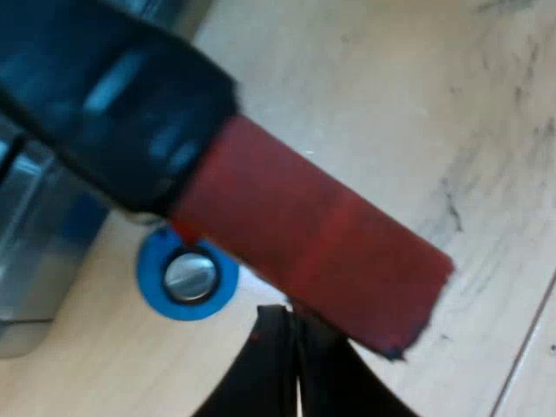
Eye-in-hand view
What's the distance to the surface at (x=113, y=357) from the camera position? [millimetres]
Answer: Estimated at 260 millimetres.
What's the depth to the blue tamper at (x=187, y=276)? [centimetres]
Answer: About 25.9 centimetres from the camera.
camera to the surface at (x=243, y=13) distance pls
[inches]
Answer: Roughly 11.4 inches from the viewpoint.
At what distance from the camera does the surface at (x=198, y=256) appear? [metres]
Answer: About 0.261 metres.
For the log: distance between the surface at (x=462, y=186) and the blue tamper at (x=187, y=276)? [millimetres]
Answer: Around 164 millimetres, point to point.
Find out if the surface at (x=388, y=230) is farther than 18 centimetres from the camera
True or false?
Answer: false
